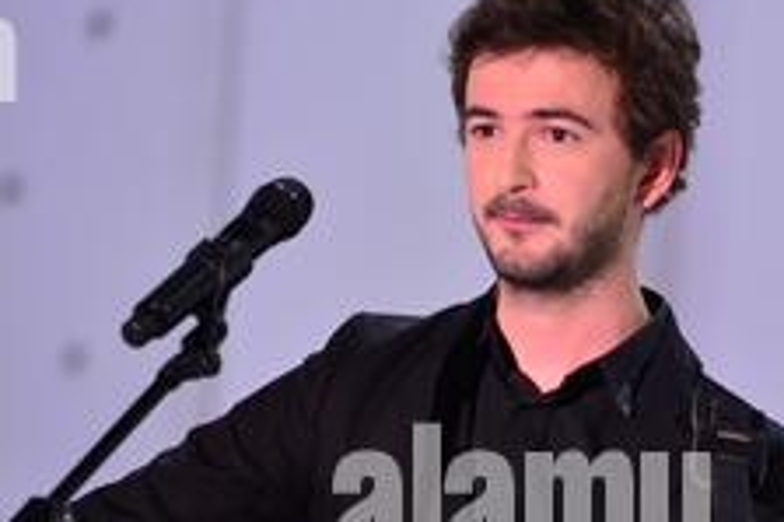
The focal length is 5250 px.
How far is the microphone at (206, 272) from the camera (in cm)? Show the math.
Edge pixels: (136, 347), (305, 183)
Physical size parallel to the image plane ≈ 25.4 cm
Size in the image = √((305 - 136)² + (347 - 183)²) = 235 px
Depth = focal length × physical size / size in the image = 5250 × 25.4 / 235 = 567.4 cm
